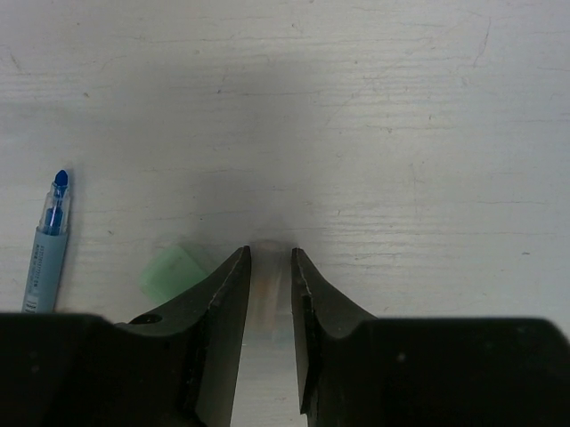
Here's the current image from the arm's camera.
the blue pen near (46,245) camera range (centimetres):
13.9
the green eraser near (174,270) camera range (centimetres):
15.1
depth reading for the surface at (321,78) (centimetres):
13.1
range to the surface at (162,117) (centimetres):
13.4
